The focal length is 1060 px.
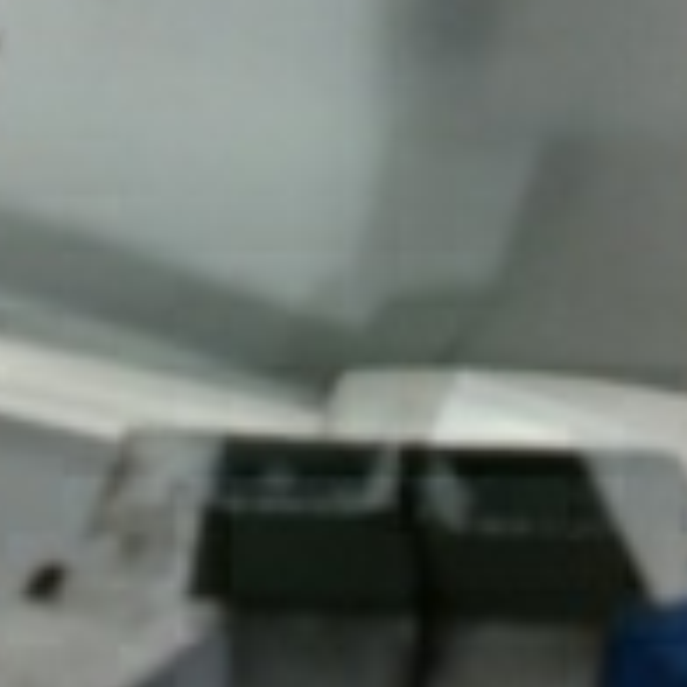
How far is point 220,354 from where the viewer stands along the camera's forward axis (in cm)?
9.5

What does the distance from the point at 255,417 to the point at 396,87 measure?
0.03 meters

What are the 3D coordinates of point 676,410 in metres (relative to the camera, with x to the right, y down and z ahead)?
(0.028, 0.006, 0.090)

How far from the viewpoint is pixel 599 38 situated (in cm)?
8.2

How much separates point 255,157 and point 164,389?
0.02 m

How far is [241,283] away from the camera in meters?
0.09

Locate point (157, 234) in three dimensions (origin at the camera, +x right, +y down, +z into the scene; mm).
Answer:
(-16, -9, 91)

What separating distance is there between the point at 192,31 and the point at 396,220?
2.2cm

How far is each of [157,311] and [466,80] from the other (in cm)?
3.3

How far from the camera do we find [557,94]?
8.4 cm

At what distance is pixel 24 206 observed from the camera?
0.297 feet

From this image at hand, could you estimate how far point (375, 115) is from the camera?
3.35 inches

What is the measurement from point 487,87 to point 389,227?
1.4 cm

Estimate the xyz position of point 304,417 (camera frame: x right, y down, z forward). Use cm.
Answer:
(-0.3, 0.6, 8.9)

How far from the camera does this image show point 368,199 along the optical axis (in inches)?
3.47

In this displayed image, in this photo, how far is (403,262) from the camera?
0.297ft

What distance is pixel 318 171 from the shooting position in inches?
3.44
